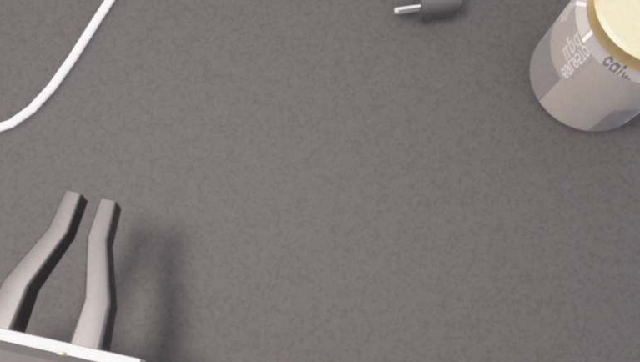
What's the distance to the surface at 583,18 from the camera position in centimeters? 38.2 centimetres
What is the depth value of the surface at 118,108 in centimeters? 45.8 centimetres
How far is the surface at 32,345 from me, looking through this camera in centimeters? 31.9 centimetres
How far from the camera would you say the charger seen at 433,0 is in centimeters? 45.7 centimetres
